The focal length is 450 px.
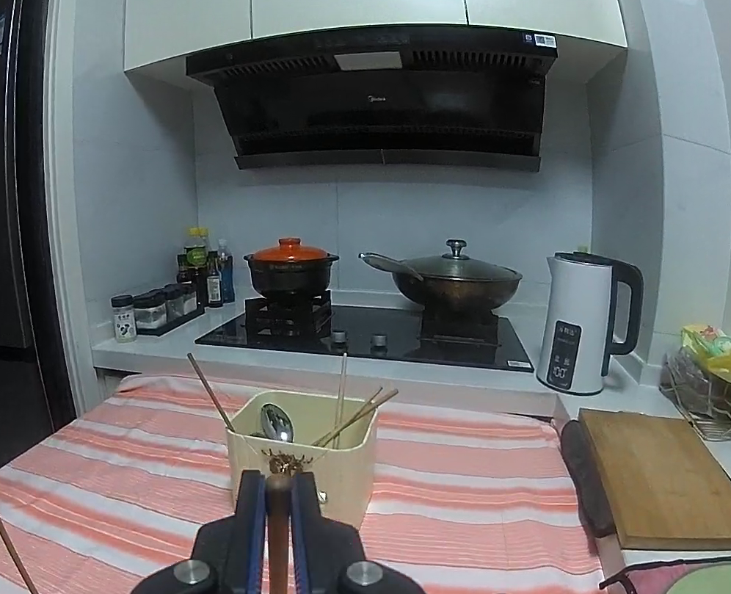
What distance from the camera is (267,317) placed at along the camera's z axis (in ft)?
3.622

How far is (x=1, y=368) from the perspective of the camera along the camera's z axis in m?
0.942

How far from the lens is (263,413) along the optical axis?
56.5 centimetres

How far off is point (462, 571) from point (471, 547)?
0.042 metres

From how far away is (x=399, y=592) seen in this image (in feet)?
0.227

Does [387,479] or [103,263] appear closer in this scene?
[387,479]

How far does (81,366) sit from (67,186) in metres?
0.432

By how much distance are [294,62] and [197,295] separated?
74.2 centimetres

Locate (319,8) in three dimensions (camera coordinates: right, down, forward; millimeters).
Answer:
(-68, -678, 897)

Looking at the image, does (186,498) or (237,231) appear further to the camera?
(237,231)

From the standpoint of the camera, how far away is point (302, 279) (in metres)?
1.096

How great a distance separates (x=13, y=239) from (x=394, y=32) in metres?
1.028

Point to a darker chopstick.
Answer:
[277, 589]

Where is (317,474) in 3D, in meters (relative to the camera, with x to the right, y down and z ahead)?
(-0.047, 0.188, 0.450)

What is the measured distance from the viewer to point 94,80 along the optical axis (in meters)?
0.888

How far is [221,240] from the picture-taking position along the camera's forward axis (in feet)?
4.624

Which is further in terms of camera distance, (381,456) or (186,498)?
(381,456)

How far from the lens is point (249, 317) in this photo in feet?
3.623
